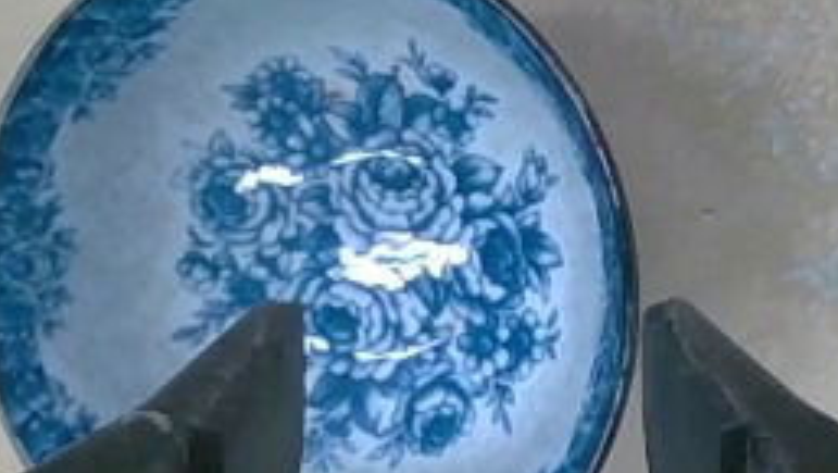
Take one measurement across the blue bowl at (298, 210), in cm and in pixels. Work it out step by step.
Physical size ≈ 11.6 cm
Edge pixels: (28, 64), (600, 458)
Size in pixels = √((600 - 28)² + (458 - 64)²) = 695 px
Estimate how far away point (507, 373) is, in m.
0.238
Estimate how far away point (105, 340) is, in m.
0.238
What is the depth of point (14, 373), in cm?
22.3
